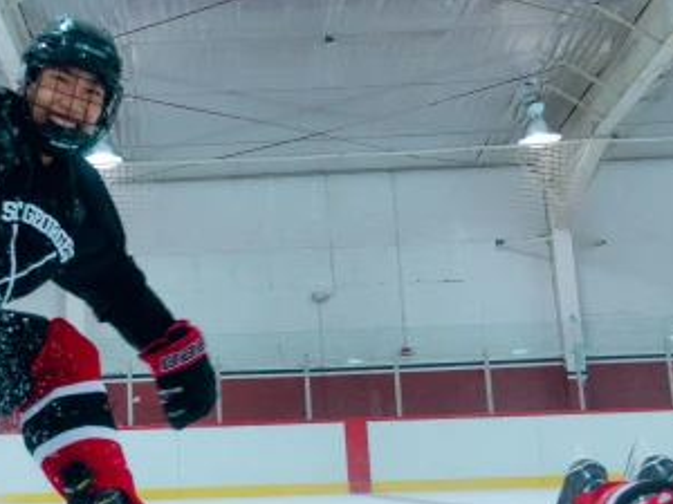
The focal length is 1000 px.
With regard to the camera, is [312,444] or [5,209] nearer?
[5,209]

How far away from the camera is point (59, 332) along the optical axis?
6.65ft

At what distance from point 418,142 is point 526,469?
587 centimetres

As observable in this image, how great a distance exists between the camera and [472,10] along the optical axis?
9.26m

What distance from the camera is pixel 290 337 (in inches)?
458

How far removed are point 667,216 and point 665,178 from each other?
0.53m

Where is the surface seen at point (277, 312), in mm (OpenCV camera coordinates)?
(-797, 768, 12975)

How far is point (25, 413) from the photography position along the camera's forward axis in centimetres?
200

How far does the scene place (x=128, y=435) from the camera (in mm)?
7058

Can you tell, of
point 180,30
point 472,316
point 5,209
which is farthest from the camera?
point 472,316

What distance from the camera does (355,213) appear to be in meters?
13.4

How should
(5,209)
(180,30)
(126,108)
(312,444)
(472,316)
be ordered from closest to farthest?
(5,209) → (312,444) → (180,30) → (126,108) → (472,316)

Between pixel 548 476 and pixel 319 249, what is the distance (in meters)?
6.22

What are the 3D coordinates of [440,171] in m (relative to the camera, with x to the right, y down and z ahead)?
(1.32, -1.09, 13.65)

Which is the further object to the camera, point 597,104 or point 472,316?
point 472,316

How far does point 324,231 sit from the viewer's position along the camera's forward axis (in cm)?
1327

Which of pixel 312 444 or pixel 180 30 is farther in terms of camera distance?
pixel 180 30

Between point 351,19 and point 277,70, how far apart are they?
1178 millimetres

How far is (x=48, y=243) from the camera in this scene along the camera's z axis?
2.01 meters

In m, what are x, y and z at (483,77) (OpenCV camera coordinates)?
(1.49, -1.85, 10.81)

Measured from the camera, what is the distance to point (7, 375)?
1953 millimetres

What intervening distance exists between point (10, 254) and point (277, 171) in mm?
11287

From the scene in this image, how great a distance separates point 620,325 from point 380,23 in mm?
5014
